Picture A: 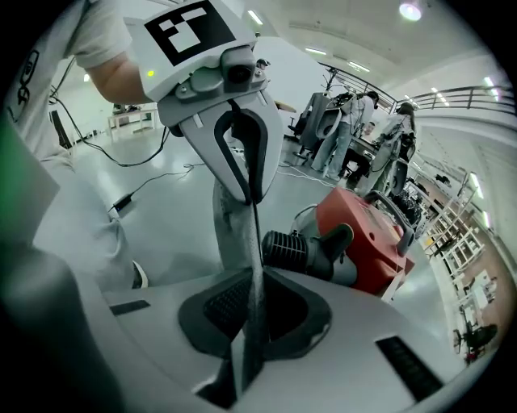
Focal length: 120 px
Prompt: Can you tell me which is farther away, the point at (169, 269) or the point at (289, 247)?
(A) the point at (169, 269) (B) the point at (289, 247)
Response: A

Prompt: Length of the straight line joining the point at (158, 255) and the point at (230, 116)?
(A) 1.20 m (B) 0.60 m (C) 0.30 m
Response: B

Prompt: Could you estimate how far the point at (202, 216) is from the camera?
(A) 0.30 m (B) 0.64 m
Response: B

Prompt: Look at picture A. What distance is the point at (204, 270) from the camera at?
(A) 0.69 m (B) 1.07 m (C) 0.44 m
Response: C

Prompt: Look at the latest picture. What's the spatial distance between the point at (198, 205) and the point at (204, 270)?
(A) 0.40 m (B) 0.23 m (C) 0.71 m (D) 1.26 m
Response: A

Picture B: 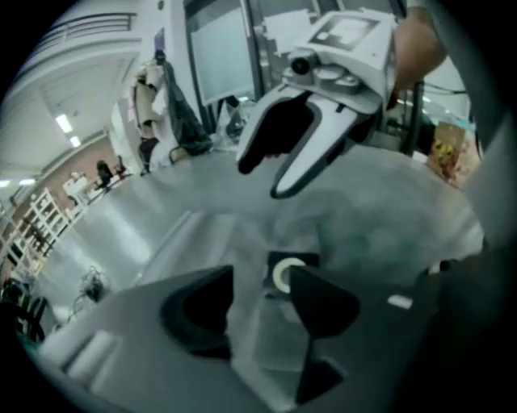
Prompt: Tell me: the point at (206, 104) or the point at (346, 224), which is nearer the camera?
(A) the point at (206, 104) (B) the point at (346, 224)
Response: B

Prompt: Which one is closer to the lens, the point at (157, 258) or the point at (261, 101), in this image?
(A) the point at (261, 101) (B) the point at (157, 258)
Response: A

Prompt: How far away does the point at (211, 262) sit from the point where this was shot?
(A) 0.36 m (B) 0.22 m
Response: B

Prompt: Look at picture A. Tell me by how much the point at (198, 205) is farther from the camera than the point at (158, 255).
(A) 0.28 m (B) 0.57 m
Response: A

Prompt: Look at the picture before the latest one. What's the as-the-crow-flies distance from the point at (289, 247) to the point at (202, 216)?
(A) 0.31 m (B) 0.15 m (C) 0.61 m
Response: C

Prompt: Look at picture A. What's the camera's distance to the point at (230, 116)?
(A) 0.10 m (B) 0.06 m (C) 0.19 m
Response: A

